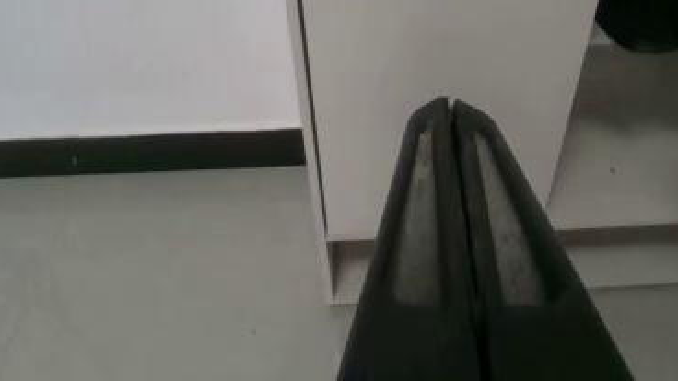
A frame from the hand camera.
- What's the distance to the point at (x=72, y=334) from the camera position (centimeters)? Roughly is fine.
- 88 cm
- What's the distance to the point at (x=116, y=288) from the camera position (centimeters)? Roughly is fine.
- 92 cm
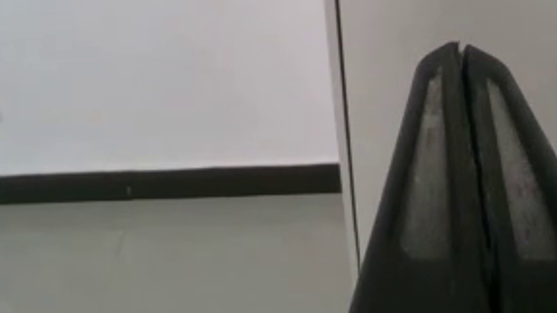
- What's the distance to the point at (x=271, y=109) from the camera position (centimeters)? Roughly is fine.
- 110 cm
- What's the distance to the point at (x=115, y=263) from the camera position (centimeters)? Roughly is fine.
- 121 cm
